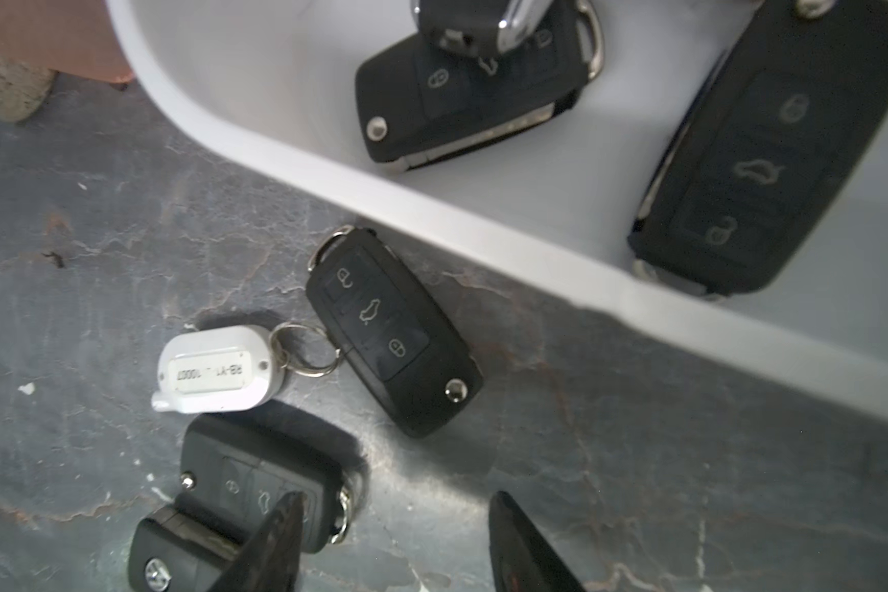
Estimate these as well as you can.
Input: How far should the end effector advance along its axis to be level with the black three-button car key at (442, 103), in mm? A rough figure will do. Number only.
Output: 49
Input: How far should the end effector advance along its axis to be level with the white tag at (217, 371), in mm? A rough figure will do. Number only.
Output: 43
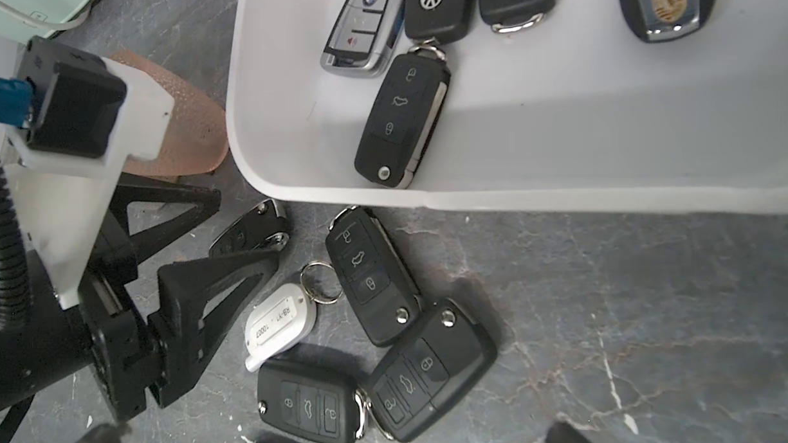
Input: How far should the end effector advance along its axis to be level with the black three-button car key at (309, 401), in mm? A rough figure will do. Number only.
Output: 92
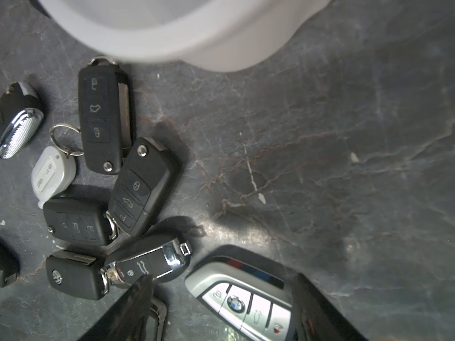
Input: How far should the end effector advance along its axis to be level with the car key at (104, 100), in mm? A rough figure will do. Number only.
Output: 57
